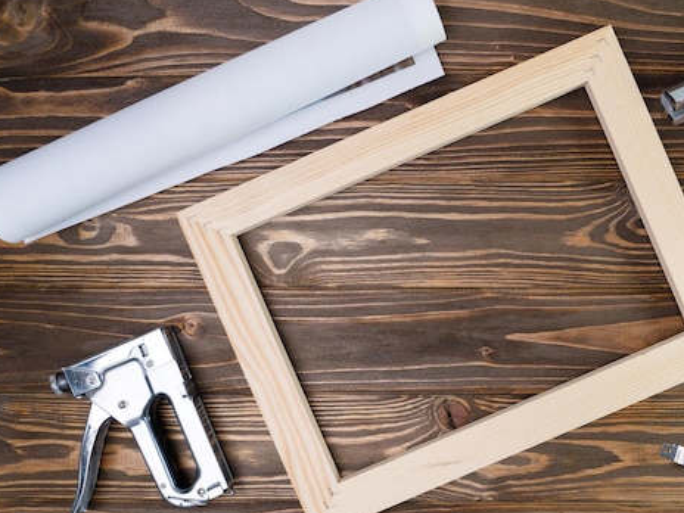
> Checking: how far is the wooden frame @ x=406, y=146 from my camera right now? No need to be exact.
82 centimeters.
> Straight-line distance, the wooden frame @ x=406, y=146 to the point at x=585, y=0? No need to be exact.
20 centimeters.
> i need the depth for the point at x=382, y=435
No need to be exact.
86 centimeters.
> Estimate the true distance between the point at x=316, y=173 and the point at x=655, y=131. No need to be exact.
28 centimeters.
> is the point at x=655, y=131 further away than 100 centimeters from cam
No.
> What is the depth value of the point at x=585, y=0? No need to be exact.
84 centimeters.
